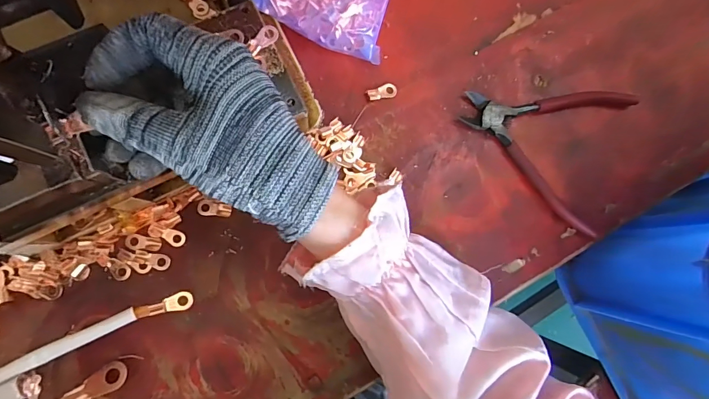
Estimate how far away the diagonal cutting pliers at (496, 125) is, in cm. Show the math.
Edges: (467, 98), (638, 98)
True size across the line of sight ≈ 14.2 cm
Apparent size = 638 − 467 = 171 px
Focal length ≈ 400 px
Distance from the camera = focal length × true size ÷ apparent size = 400 × 14.2 ÷ 171 = 33.2 cm
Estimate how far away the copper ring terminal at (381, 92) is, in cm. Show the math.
Edges: (368, 97), (396, 88)
True size across the line of sight ≈ 2.4 cm
Apparent size = √((396 − 368)² + (97 − 88)²) = 29 px
Distance from the camera = focal length × true size ÷ apparent size = 400 × 2.4 ÷ 29 = 33.1 cm
